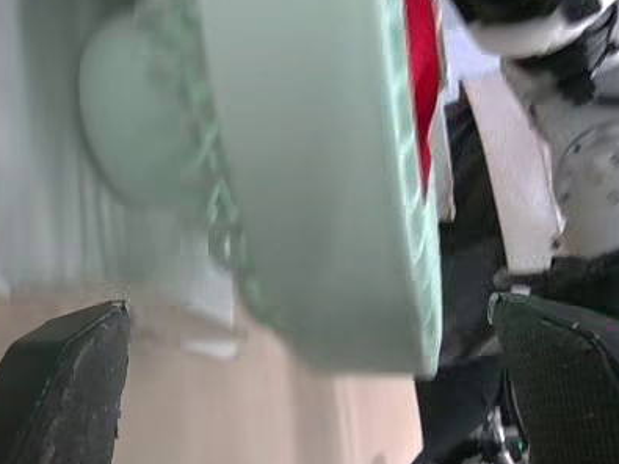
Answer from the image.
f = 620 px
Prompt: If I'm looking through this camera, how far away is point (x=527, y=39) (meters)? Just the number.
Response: 0.245

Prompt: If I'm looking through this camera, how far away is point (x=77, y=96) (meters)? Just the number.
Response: 0.136

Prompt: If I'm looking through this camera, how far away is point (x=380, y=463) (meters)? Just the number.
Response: 0.359

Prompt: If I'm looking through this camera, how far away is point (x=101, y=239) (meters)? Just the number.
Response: 0.137

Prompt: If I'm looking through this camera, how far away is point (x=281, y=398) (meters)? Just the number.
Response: 0.240

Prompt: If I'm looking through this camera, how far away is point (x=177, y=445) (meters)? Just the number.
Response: 0.162

